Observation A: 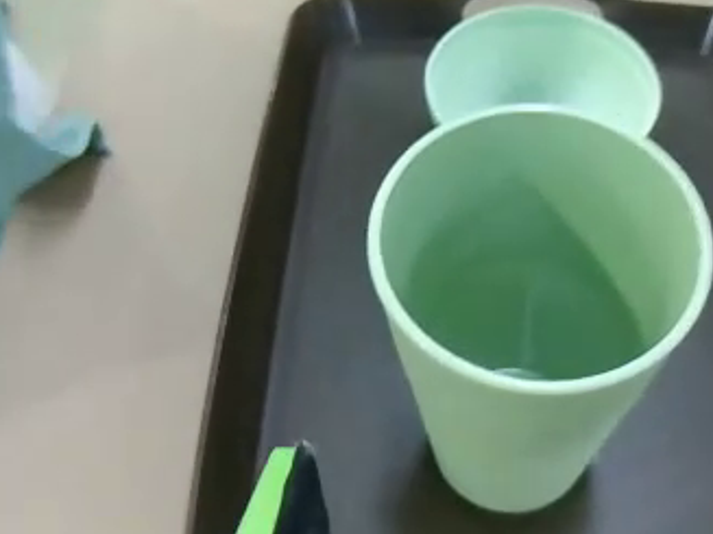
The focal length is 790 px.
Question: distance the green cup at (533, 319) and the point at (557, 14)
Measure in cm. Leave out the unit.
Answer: 17.9

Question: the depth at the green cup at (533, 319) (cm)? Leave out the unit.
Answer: 29.9

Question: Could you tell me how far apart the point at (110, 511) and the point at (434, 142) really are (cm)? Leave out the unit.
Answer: 22.8

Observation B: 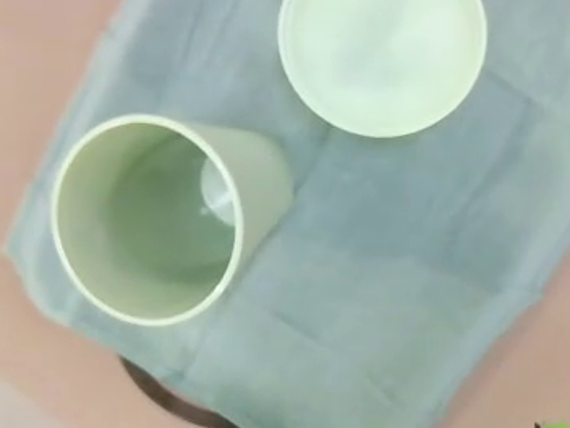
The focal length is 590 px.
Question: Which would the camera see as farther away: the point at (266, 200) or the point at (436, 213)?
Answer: point at (436, 213)

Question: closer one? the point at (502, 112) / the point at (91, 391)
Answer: point at (502, 112)

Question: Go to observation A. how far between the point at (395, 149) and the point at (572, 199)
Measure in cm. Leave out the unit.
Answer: 19.3

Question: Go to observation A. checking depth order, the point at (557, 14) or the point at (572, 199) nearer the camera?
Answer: point at (572, 199)

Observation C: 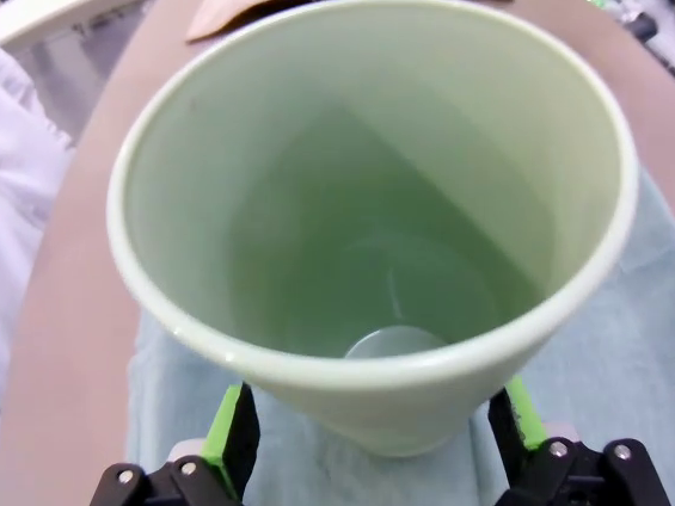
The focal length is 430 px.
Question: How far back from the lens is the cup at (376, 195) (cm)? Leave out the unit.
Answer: 13.0

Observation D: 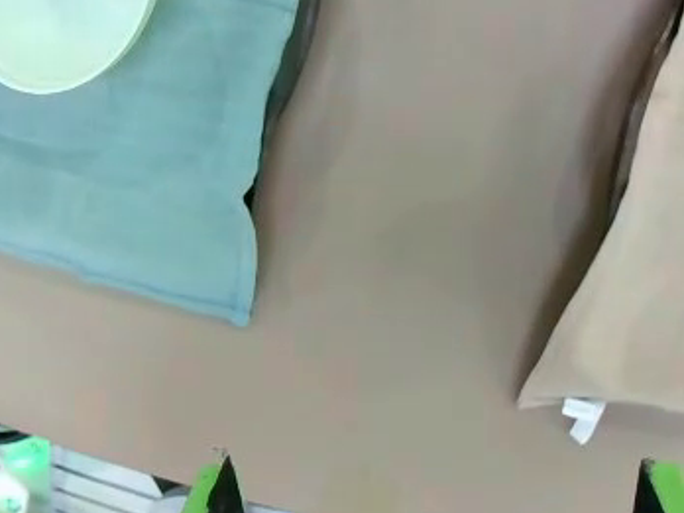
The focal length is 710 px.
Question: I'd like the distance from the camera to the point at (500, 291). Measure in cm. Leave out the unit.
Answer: 38.3

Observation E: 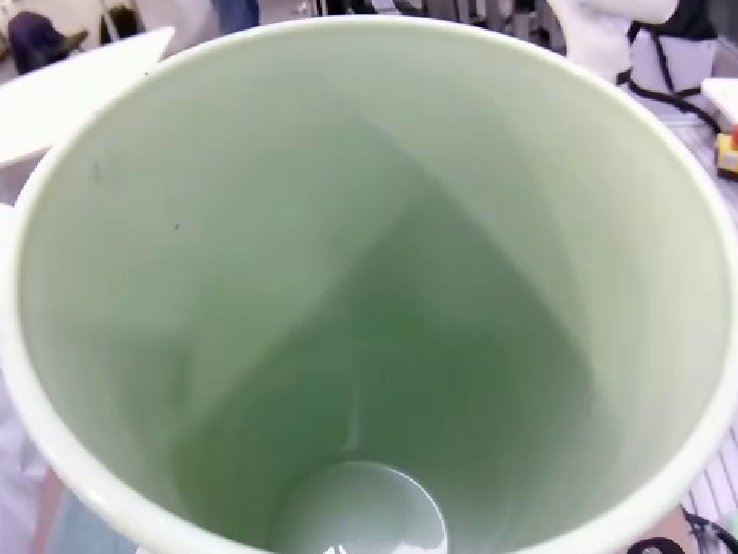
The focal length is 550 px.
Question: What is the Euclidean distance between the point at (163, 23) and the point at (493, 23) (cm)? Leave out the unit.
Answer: 250.5

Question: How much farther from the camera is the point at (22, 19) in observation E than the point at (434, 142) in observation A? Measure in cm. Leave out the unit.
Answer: 278.8

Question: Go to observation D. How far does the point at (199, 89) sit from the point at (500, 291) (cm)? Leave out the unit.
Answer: 19.4

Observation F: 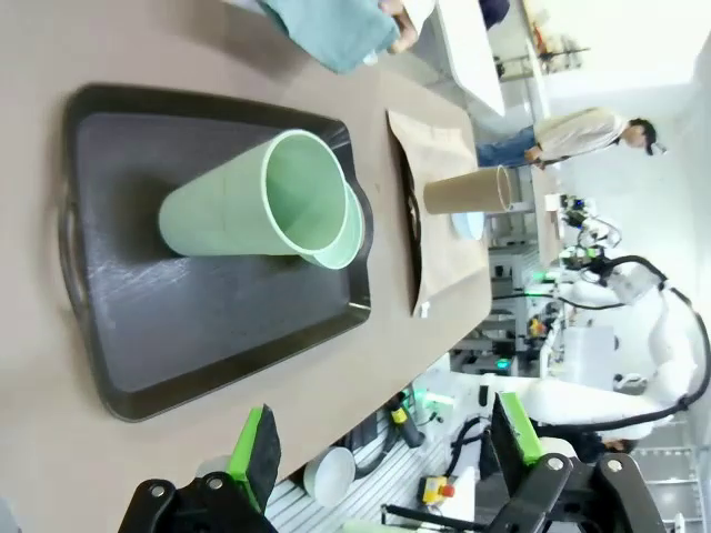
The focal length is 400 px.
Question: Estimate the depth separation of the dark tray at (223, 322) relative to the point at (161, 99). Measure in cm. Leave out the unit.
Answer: 7.5

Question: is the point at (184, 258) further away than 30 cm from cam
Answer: Yes.

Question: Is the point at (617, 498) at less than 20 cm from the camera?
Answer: Yes.

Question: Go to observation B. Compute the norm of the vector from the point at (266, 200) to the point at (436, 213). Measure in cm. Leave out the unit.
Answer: 13.1

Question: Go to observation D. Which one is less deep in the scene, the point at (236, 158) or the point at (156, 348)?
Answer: point at (236, 158)

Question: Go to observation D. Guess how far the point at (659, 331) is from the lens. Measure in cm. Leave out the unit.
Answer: 35.9

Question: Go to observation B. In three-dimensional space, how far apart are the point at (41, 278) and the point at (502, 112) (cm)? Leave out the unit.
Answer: 34.7

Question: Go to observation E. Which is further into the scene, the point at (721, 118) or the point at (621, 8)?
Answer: point at (721, 118)

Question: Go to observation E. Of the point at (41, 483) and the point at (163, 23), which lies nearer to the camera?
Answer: point at (41, 483)

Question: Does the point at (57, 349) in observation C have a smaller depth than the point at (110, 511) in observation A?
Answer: Yes.

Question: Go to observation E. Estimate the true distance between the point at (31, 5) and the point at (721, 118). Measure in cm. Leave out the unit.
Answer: 449.4

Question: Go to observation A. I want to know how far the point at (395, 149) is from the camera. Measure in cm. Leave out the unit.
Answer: 41.9

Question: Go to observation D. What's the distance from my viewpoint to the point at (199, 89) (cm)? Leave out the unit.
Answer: 36.2

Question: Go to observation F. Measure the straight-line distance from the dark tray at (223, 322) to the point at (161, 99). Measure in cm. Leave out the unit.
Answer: 23.0

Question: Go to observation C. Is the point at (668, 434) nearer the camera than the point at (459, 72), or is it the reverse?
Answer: point at (459, 72)

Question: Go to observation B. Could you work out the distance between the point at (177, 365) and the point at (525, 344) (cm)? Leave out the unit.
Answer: 24.9

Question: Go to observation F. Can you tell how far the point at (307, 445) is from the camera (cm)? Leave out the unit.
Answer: 49.7

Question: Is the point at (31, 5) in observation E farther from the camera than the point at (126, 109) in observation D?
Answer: Yes.

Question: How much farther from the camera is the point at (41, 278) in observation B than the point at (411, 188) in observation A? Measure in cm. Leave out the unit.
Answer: 20.8

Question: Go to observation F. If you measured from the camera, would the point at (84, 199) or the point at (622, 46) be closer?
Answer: point at (84, 199)

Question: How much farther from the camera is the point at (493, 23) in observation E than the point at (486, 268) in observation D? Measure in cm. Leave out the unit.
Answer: 210.9

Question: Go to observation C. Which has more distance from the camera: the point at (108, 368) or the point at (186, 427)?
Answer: point at (108, 368)

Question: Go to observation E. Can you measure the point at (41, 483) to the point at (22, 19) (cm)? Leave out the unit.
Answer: 380.2

